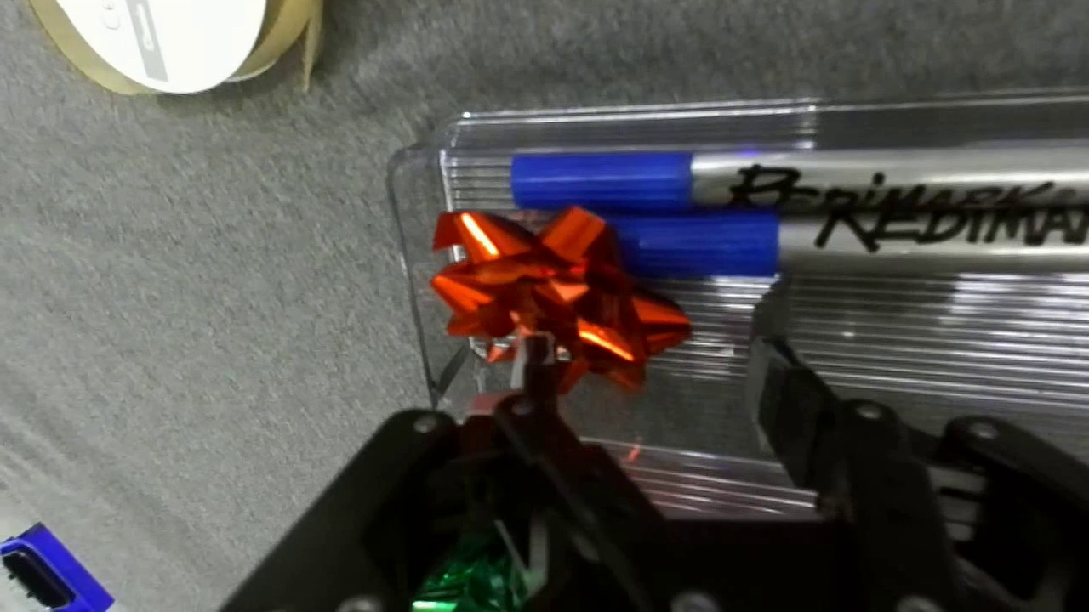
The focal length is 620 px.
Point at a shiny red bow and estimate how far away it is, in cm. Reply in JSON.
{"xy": [531, 283], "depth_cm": 14.2}
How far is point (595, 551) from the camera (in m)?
0.080
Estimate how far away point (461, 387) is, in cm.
21.3
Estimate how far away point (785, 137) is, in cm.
14.6
